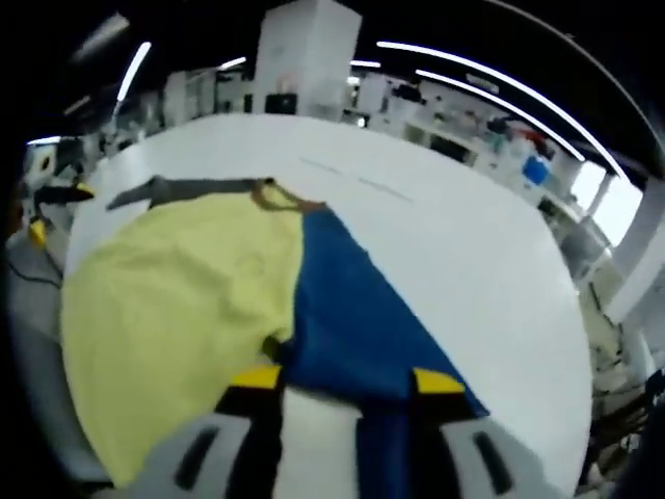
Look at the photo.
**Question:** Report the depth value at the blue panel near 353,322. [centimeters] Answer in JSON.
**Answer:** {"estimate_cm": 18.5}

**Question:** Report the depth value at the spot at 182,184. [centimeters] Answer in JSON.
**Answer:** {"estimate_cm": 33.0}

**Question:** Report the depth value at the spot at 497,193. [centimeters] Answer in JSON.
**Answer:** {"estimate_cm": 57.4}

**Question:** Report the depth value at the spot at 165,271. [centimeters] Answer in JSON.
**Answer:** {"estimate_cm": 18.9}

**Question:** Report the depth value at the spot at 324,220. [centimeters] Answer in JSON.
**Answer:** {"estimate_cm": 28.0}

